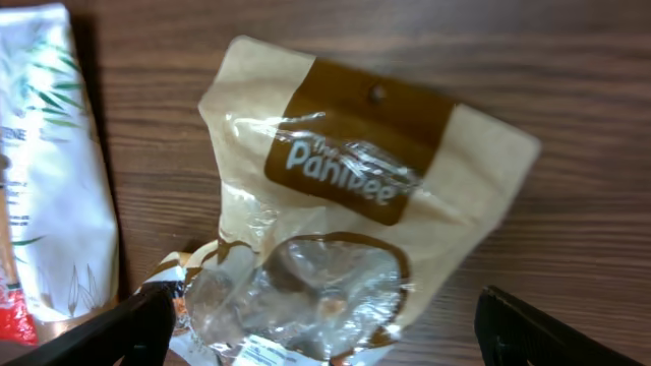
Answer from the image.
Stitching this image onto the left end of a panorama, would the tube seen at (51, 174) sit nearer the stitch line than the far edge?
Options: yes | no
no
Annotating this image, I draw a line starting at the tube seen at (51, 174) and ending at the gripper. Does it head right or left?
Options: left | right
right
